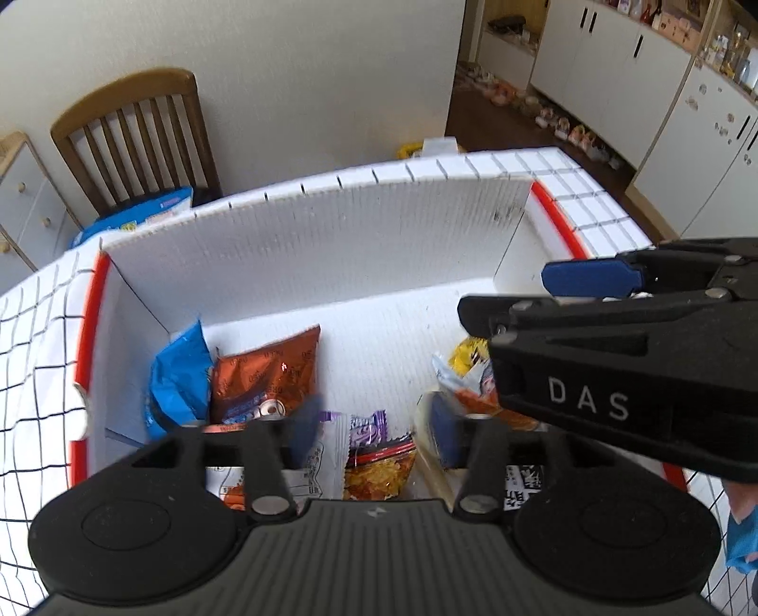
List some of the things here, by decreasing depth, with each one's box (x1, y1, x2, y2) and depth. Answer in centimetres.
1. white cabinet: [478, 30, 535, 90], 190.0 cm
2. shoe: [554, 117, 570, 141], 176.7 cm
3. blue snack bag: [69, 187, 193, 248], 75.5 cm
4. wooden chair: [51, 68, 222, 216], 58.0 cm
5. white cardboard box: [76, 154, 571, 476], 23.6 cm
6. brown snack bag: [209, 326, 320, 426], 19.4 cm
7. blue snack bag: [144, 320, 213, 440], 16.4 cm
8. red and yellow snack packet: [343, 435, 416, 500], 16.4 cm
9. white snack packet: [206, 413, 350, 510], 13.1 cm

